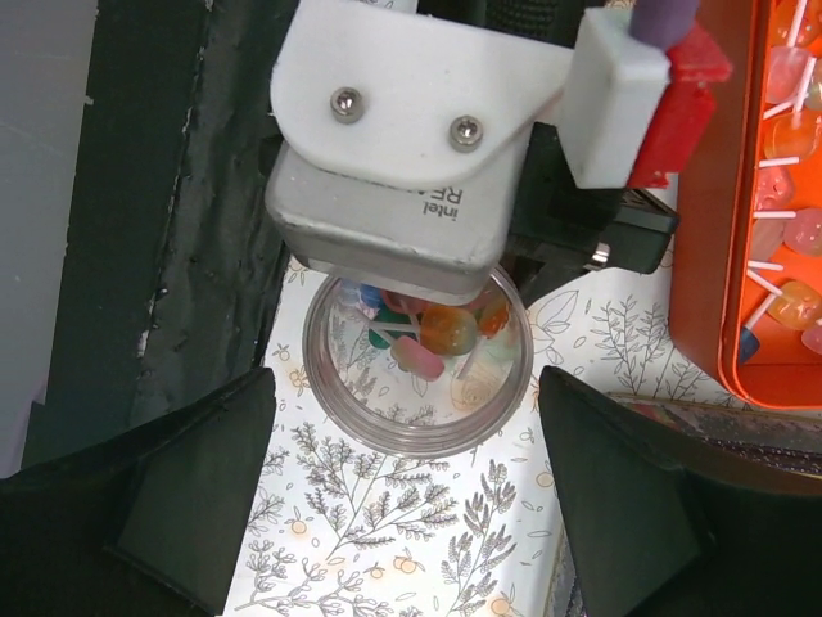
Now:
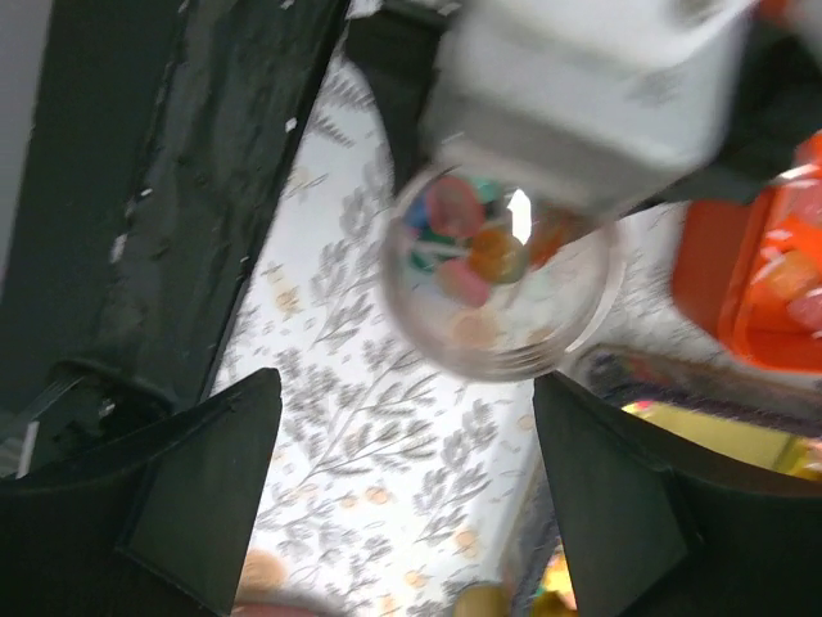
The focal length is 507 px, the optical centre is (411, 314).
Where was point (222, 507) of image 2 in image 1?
on the gripper
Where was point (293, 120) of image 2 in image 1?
hidden
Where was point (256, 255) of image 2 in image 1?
[266, 337]
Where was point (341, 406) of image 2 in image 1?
[359, 476]
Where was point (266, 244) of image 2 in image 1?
[274, 327]
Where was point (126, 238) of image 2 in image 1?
[148, 334]
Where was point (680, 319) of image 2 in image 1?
[685, 361]
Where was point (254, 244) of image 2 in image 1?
[264, 328]
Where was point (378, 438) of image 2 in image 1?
[398, 506]
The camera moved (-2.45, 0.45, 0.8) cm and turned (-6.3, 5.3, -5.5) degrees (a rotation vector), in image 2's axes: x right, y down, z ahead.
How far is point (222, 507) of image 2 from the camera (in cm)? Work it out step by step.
In image 1: it moves with the camera, so can't triangulate
Depth ≈ 10.4 cm
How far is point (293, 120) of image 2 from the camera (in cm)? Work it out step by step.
In image 1: hidden, so can't triangulate
Depth ≈ 23.7 cm
